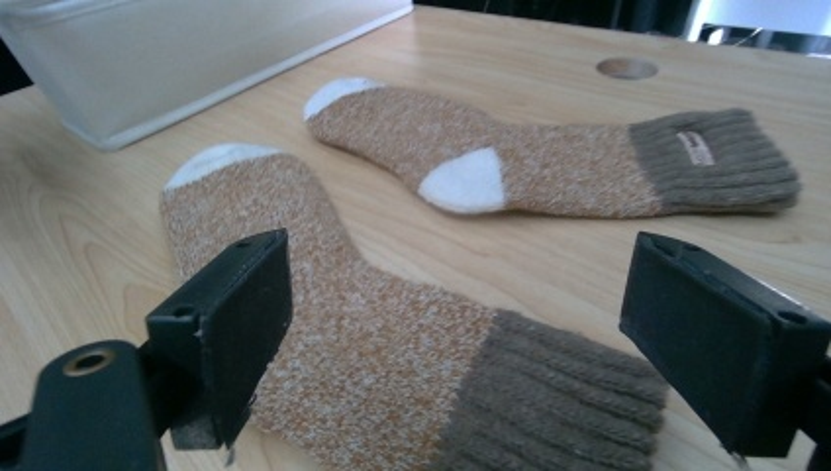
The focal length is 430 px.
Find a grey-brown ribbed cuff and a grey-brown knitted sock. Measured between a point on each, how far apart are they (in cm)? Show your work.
Grey-brown ribbed cuff: at (716, 167), depth ≈ 22.3 cm
Grey-brown knitted sock: at (690, 161), depth ≈ 23.5 cm
Gap in the image plane ≈ 0.8 cm
Depth gap = 23.5 - 22.3 = 1.2 cm
Distance = sqrt(gap in the image plane^2 + depth gap^2) = sqrt(0.8^2 + 1.2^2) = 1.4 cm
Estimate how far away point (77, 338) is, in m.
0.206
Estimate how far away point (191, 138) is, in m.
0.349
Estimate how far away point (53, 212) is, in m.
0.288
